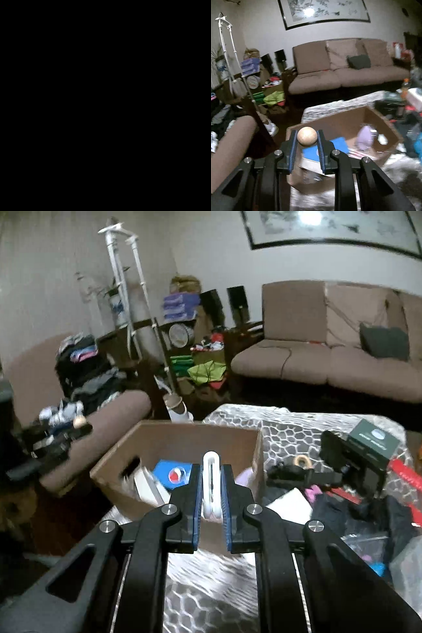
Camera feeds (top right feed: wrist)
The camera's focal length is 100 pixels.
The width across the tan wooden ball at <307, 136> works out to 2 centimetres.
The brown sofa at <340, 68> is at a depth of 139 centimetres.
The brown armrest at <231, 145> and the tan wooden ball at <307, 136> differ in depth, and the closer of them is the tan wooden ball.
